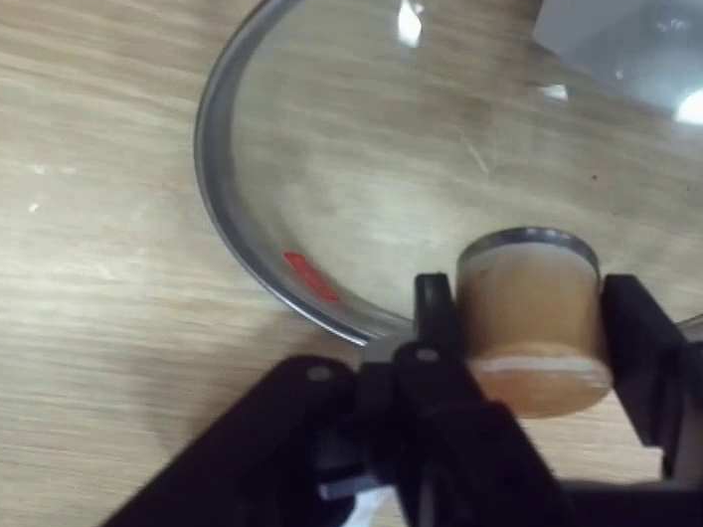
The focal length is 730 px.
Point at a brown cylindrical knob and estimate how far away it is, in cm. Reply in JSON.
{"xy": [531, 266], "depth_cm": 15.7}
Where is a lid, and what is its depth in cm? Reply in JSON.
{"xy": [588, 114], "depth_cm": 21.9}
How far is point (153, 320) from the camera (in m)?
0.257
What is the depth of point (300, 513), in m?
0.114
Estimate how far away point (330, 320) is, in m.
0.249
